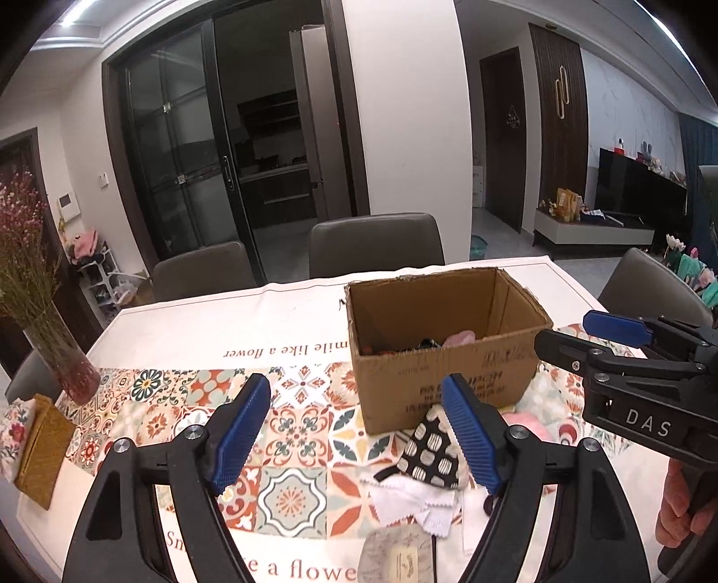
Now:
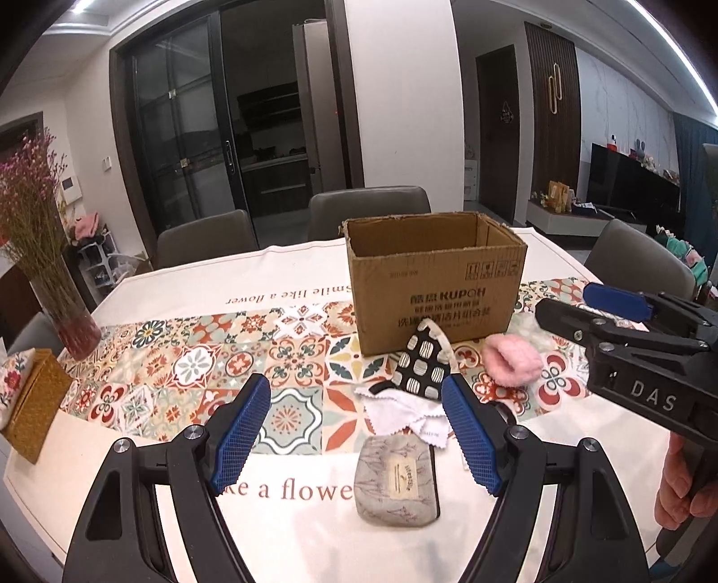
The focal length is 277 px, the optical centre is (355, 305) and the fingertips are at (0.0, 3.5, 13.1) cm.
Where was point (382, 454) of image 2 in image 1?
[385, 547]
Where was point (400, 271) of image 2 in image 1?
[409, 368]
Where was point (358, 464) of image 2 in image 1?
[362, 554]
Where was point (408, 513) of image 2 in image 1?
out of view
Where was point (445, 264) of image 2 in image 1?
[461, 356]
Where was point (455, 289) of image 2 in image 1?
[470, 377]
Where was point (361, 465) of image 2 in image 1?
[365, 558]
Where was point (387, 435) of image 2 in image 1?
[391, 525]
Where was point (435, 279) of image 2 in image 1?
[449, 369]
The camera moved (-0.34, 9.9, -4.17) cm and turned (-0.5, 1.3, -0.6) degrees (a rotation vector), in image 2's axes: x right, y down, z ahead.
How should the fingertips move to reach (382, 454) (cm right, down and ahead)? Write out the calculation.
Match in image 1: (385, 547)
Lens distortion: too large to triangulate
Depth by eye ≈ 24.7 cm
Right of the camera ≈ 2.6 cm
Down from the camera ≈ 15.0 cm
From the fingertips = (right, down, depth) - fingertips = (2.6, 15.0, 24.7) - (0.0, 3.5, 13.1) = (2.6, 11.5, 11.6) cm
Is that point where the fingertips would close? no
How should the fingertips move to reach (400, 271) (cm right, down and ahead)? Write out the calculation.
Match in image 1: (409, 368)
Lens distortion: small
With the camera's turn undone = (409, 368) rotated by (0.5, -1.3, 0.6) degrees = (402, 366)
Parallax in y = 366 - 271 = 95 px
Pixels from centre = 366 - 305 = 61 px
Depth = (focal length * move down - pixels from centre * move ahead) / parallax = (277 * 9.9 - 61 * (-4.17)) / 95 = (2742.3 - (-254.37)) / 95 = 2996.67 / 95 = 31.5 cm
Right of the camera = (x - centre x) * depth / focal length = (400 - 355) * 31.5 / 277 = 5.1 cm
Down from the camera = (y - centre y) * depth / focal length = (271 - 305) * 31.5 / 277 = -3.9 cm
From the fingertips = (right, down, depth) - fingertips = (5.1, -3.9, 31.5) - (0.0, 3.5, 13.1) = (5.1, -7.4, 18.4) cm
Is that point where the fingertips would close? no
